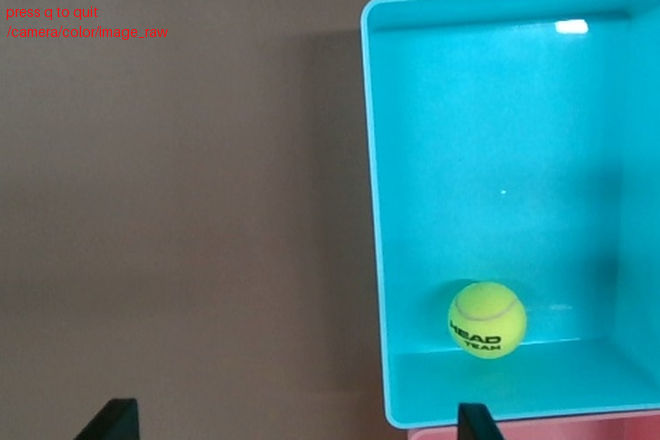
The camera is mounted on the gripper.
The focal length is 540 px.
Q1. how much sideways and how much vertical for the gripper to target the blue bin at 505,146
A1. right: 16.0 centimeters / up: 8.6 centimeters

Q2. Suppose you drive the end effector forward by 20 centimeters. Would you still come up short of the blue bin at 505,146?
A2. yes

